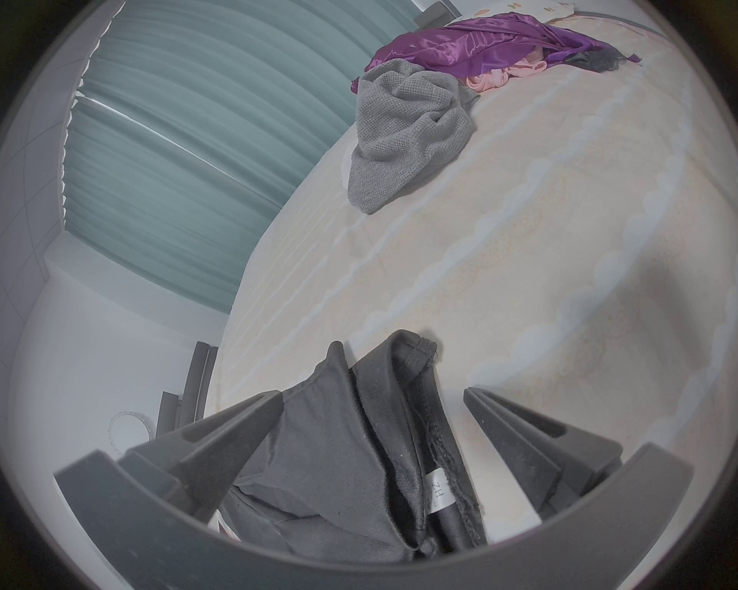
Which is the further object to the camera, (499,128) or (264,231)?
(264,231)

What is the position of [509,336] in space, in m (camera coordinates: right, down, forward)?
(0.073, 0.022, 0.090)

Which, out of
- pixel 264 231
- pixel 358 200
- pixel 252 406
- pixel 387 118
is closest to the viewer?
pixel 252 406

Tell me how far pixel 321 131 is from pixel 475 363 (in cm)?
150.1

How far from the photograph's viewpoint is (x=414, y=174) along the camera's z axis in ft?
0.570

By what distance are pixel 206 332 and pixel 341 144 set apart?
95.54 inches

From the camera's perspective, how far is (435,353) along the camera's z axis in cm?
11.5

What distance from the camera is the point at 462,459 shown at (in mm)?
79

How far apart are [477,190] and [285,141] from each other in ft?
4.754

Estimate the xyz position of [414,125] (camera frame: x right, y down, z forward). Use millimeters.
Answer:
(43, -158, 149)

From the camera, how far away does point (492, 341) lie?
0.095m

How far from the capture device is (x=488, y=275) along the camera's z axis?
0.362 feet

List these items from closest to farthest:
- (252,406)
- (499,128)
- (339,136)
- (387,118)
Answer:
(252,406) → (499,128) → (387,118) → (339,136)

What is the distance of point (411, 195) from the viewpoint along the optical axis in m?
0.196

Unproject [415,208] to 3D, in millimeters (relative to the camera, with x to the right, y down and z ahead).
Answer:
(45, -84, 182)

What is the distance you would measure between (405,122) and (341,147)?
0.557 metres

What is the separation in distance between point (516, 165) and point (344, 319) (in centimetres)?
20.3

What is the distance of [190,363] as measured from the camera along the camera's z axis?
1640 millimetres

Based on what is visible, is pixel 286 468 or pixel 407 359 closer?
pixel 407 359

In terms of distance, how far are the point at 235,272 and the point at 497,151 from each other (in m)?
2.220

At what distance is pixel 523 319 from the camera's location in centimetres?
8.8

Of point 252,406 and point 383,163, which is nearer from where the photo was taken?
point 252,406

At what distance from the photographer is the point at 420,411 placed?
4.04 inches
